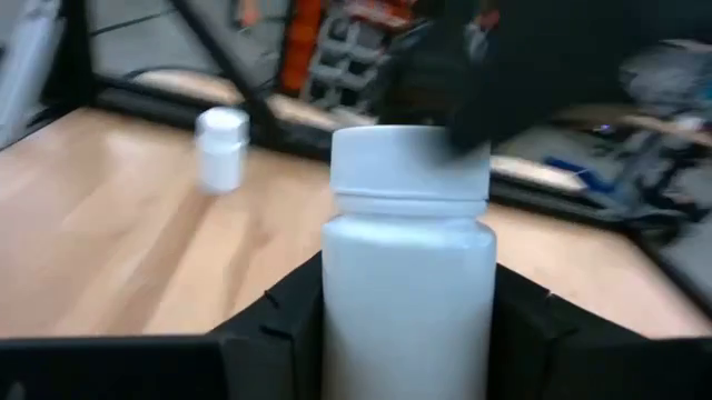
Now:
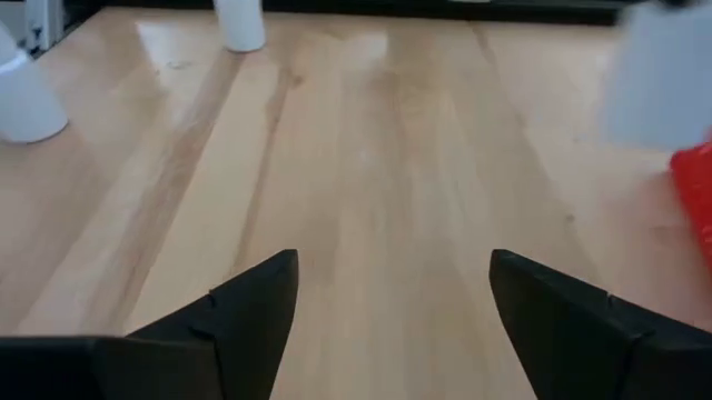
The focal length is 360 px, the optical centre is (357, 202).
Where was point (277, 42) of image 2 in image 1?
[251, 186]
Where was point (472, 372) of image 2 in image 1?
out of view
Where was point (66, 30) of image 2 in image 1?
[30, 127]
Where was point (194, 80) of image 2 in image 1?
[157, 218]
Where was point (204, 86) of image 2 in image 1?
[166, 228]
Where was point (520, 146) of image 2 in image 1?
hidden
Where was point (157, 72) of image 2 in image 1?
[118, 201]
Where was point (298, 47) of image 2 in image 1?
[271, 195]
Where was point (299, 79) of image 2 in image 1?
[267, 236]
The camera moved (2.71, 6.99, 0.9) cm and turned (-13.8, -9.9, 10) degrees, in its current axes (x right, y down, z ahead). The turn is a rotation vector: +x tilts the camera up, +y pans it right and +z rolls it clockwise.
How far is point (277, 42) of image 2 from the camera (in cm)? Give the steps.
Same point in image 1: (251, 186)
Lens distortion: small
With the camera's turn undone = (251, 186) rotated by (13.8, 9.9, -10) degrees = (305, 113)
Parallax in y = 113 - 42 = 71 px
Pixels from centre = 113 - 202 = -89 px
Depth = (focal length * move down - pixels from centre * move ahead) / parallax = (360 * 6.99 - (-89) * 0.9) / 71 = (2516.4 - (-80.1)) / 71 = 2596.5 / 71 = 36.6 cm
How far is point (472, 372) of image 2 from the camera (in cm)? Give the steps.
Same point in image 1: out of view, so can't triangulate
Estimated depth ~ 15.5 cm
